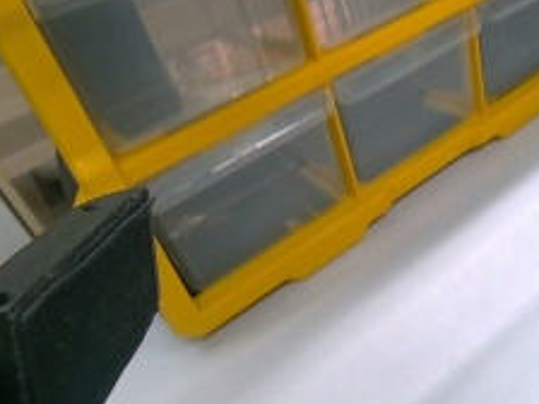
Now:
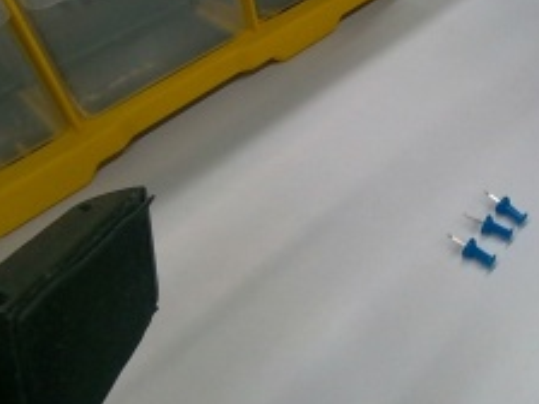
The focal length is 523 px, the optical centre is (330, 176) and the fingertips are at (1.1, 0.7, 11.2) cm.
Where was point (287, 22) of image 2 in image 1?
[508, 105]
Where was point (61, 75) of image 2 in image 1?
[351, 154]
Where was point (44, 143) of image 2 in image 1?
[330, 207]
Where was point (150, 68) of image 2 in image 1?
[399, 148]
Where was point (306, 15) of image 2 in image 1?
[523, 98]
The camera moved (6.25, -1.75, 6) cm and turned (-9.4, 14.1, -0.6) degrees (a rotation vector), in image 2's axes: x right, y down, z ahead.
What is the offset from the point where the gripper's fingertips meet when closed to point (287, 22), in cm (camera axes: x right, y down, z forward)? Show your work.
In image 1: (508, 105)
Lens distortion: small
Corrected for the turn = (508, 105) rotated by (9.4, -14.1, 0.6) degrees = (378, 22)
Parallax in x = 378 - 287 = 91 px
Pixels from centre = 378 - 330 = 48 px
Depth = (focal length * move right - pixels from centre * move ahead) / parallax = (523 * 6.25 - 48 * 6) / 91 = (3268.75 - 288) / 91 = 2980.75 / 91 = 32.8 cm
Right of the camera = (x - centre x) * depth / focal length = (287 - 330) * 32.8 / 523 = -2.7 cm
Down from the camera = (y - centre y) * depth / focal length = (22 - 176) * 32.8 / 523 = -9.7 cm
From the fingertips = (right, down, depth) - fingertips = (-2.7, -9.7, 32.8) - (1.1, 0.7, 11.2) = (-3.8, -10.4, 21.6) cm
Between the fingers? no
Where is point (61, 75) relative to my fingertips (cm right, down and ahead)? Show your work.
In image 1: (351, 154)
Lens distortion: small
Corrected for the turn = (351, 154) rotated by (9.4, -14.1, 0.6) degrees = (220, 64)
Parallax in x = 220 - 61 = 159 px
Pixels from centre = 220 - 330 = -110 px
Depth = (focal length * move right - pixels from centre * move ahead) / parallax = (523 * 6.25 - (-110) * 6) / 159 = (3268.75 - (-660)) / 159 = 3928.75 / 159 = 24.7 cm
Right of the camera = (x - centre x) * depth / focal length = (61 - 330) * 24.7 / 523 = -12.7 cm
Down from the camera = (y - centre y) * depth / focal length = (75 - 176) * 24.7 / 523 = -4.8 cm
From the fingertips = (right, down, depth) - fingertips = (-12.7, -4.8, 24.7) - (1.1, 0.7, 11.2) = (-13.8, -5.5, 13.5) cm
Between the fingers? no
